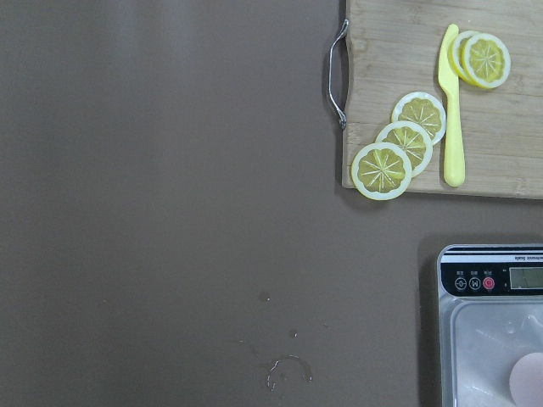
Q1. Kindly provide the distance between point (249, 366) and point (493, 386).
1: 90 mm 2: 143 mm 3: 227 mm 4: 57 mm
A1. 3: 227 mm

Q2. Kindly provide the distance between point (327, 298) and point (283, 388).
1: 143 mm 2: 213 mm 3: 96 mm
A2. 3: 96 mm

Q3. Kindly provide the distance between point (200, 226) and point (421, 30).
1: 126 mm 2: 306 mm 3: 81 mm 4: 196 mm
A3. 2: 306 mm

